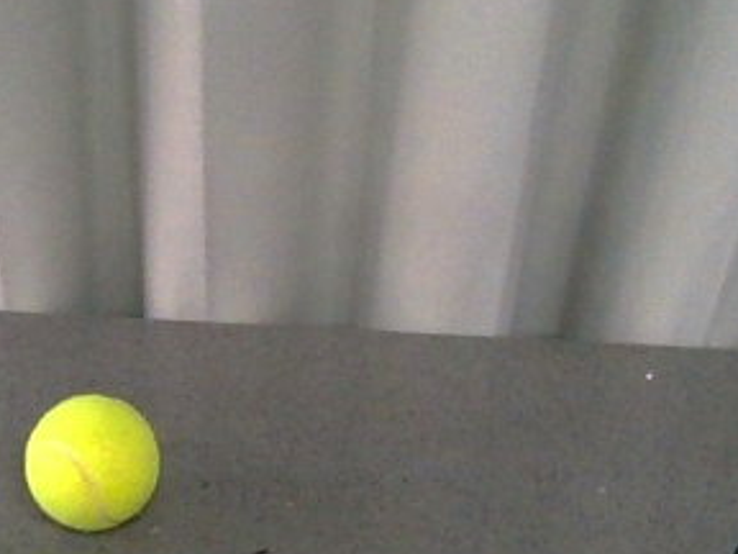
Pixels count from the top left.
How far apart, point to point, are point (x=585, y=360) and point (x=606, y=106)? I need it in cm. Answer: 16.4 centimetres
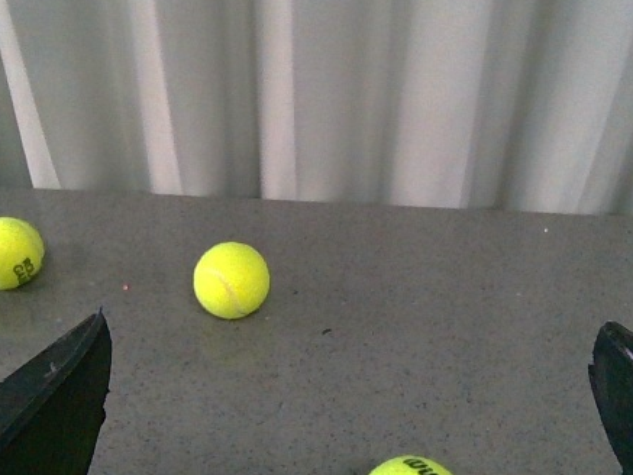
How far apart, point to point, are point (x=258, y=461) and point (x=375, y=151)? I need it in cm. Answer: 40.2 centimetres
